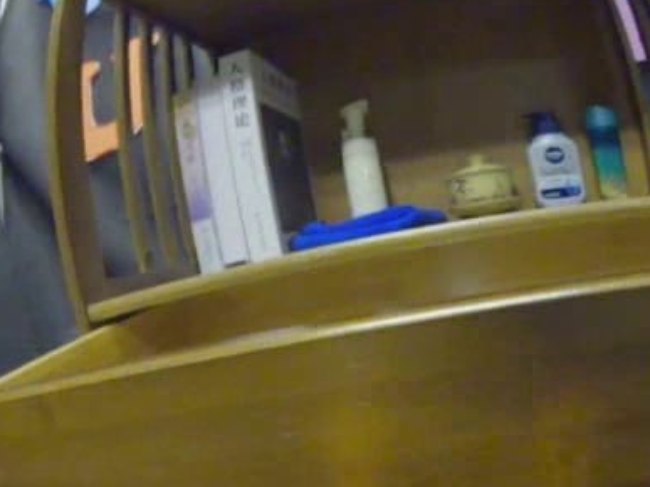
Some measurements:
Operator: Please identify which of pixel 289,303 and pixel 168,429 is nearest the camera. Return JSON.
Robot: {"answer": "pixel 168,429"}
Operator: Pixel 289,303 and pixel 372,26: distance, in centimetres? Return JSON.
Robot: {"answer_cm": 51.7}
Operator: Is it pixel 76,437 or pixel 449,32 that's farther from the camera? Return JSON.
Robot: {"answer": "pixel 449,32"}
Operator: Which is nearer to us in this shot, pixel 372,26 or pixel 330,232? Return JSON.
Robot: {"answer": "pixel 330,232"}
